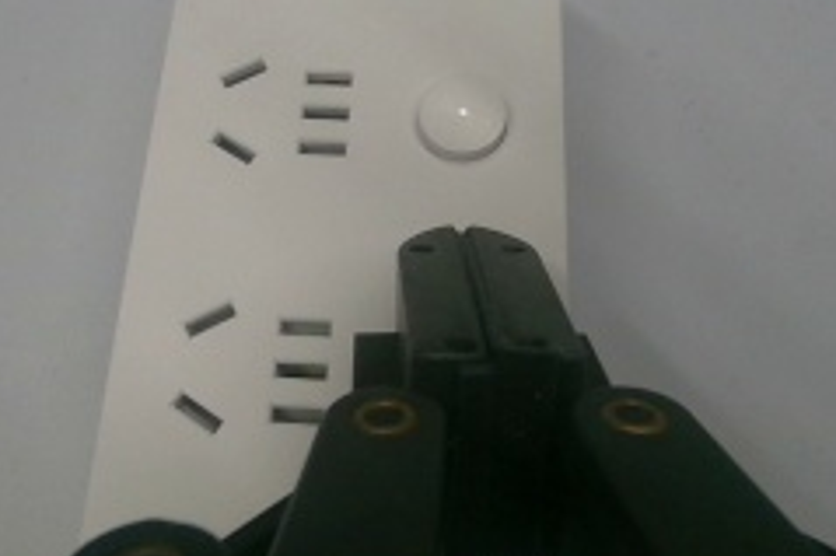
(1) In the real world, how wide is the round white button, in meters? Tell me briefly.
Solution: Just about 0.013 m.
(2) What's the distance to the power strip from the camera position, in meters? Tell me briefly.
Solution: I'd say 0.116 m.
